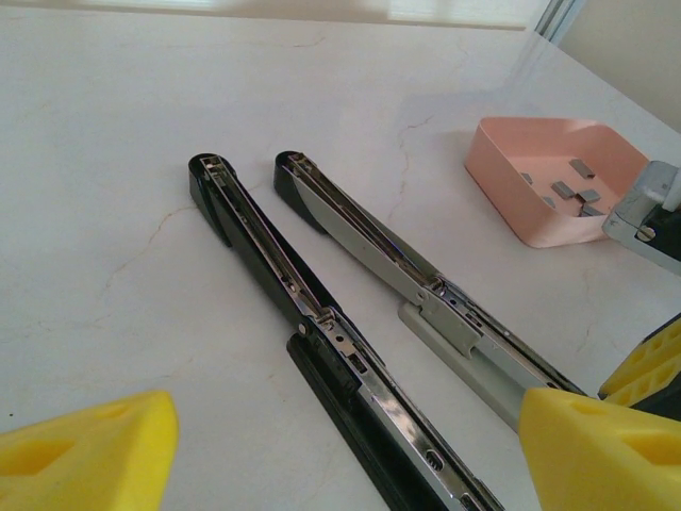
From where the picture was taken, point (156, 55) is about 391 mm away.
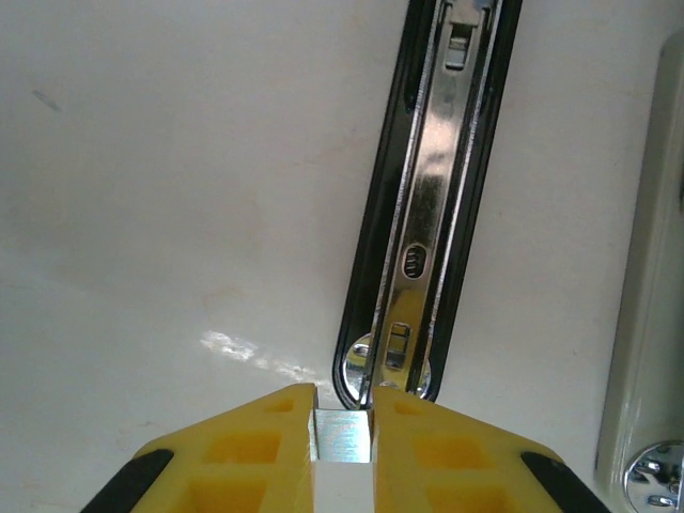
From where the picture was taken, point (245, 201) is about 147 mm away.
